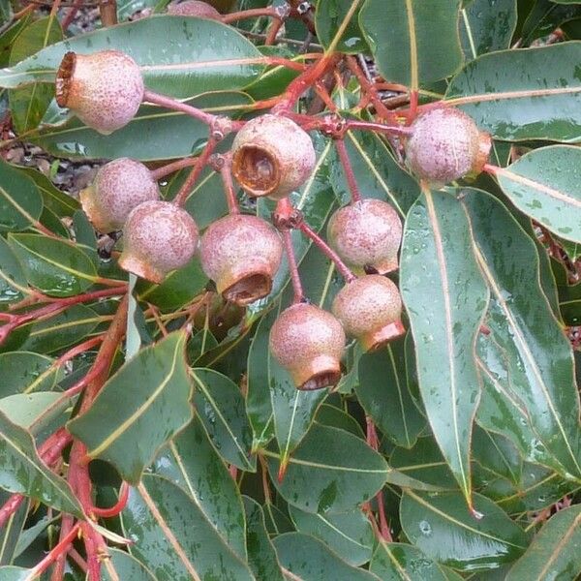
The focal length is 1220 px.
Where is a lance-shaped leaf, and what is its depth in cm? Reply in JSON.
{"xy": [443, 321], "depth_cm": 42.2}
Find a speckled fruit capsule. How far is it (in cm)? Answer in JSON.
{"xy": [241, 257], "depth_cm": 40.3}
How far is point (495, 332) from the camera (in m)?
0.468
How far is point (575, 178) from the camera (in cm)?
44.6
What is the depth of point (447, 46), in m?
0.438
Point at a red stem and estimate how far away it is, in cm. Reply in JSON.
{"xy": [348, 170], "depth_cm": 42.6}
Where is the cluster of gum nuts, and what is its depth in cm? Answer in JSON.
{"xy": [254, 236], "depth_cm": 40.4}
